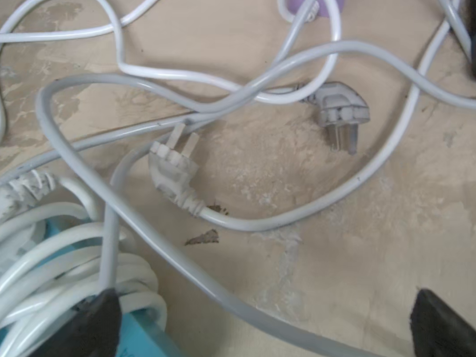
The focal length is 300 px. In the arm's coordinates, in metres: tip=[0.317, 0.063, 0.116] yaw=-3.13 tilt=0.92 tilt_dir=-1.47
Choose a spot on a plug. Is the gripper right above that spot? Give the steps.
Plug: at (344, 110)
Going straight down, the gripper lands at: (287, 305)
Offset right in the image ~ 0.041 m
Offset up in the image ~ 0.107 m
Image right, in the arm's axes = (cos(yaw), sin(yaw)) = (cos(-3.13), sin(-3.13)) = (-1.000, -0.012)
Image up, in the arm's axes = (-sin(yaw), cos(yaw)) = (0.012, -1.000)
Move = offset right * image right + offset up * image up = 0.041 * (-1.000, -0.012) + 0.107 * (0.012, -1.000) = (-0.040, -0.107) m
Goal = tip + move = (0.317, 0.063) + (-0.040, -0.107) = (0.277, -0.044) m
Distance to move = sqrt((-0.040)**2 + (-0.107)**2) = 0.114 m
Lined up (within 0.02 m)? 0.114 >= 0.02, so no
